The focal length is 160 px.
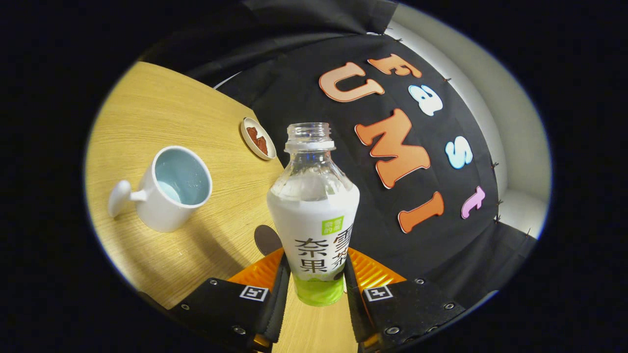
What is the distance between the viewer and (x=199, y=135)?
1.036 feet

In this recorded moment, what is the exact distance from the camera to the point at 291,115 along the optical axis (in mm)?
739

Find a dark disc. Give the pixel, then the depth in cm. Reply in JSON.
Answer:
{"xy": [267, 239], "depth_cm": 36.1}

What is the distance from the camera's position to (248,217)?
1.153 ft

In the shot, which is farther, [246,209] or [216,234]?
[246,209]

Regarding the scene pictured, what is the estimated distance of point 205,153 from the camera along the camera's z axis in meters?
0.318

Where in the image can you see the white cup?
(169, 189)

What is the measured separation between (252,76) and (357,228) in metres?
1.186

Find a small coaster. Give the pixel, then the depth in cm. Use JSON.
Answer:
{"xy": [258, 138], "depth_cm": 61.6}

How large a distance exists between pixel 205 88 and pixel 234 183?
0.504m

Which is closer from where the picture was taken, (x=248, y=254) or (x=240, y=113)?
(x=248, y=254)

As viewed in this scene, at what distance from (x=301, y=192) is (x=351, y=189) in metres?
0.029

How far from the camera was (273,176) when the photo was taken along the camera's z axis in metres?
0.622

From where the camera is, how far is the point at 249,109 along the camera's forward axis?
0.788 meters

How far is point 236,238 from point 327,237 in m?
0.269

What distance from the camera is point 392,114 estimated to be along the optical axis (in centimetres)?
67.6

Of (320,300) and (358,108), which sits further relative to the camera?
(358,108)

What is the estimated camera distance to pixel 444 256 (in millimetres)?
699

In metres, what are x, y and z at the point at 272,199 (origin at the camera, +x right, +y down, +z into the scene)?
(-0.026, 0.011, 0.089)

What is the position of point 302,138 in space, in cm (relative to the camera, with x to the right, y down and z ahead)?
(-0.9, -2.9, 8.8)

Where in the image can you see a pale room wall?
[510,118]

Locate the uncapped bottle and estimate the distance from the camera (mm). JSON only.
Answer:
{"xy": [314, 215], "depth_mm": 81}

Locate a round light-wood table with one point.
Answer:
(162, 113)
